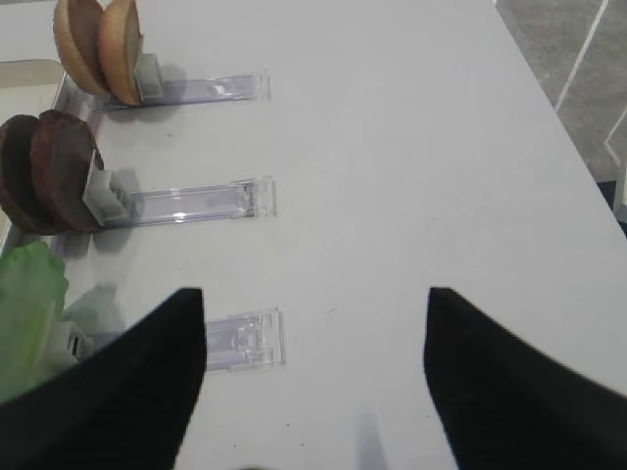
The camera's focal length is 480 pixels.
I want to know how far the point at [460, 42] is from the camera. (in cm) 51.8 cm
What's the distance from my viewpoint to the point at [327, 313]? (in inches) 12.9 in
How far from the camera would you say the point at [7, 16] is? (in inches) 21.0 in
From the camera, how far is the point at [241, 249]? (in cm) 35.9 cm
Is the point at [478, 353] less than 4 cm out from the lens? No
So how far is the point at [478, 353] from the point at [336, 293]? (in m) 0.249 m
